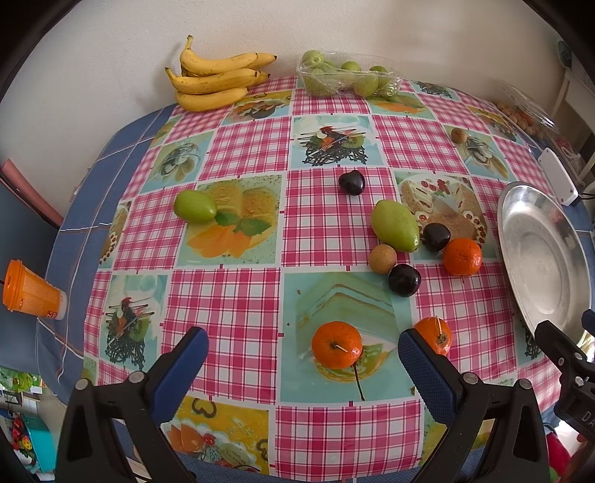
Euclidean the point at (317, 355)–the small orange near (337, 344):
1.8 cm.
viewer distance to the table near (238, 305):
20.1 cm.
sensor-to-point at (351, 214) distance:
22.6 cm.
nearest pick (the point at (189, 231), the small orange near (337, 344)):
The small orange near (337, 344).
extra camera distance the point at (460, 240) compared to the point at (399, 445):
3.5 cm.
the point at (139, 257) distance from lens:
23.7 cm.
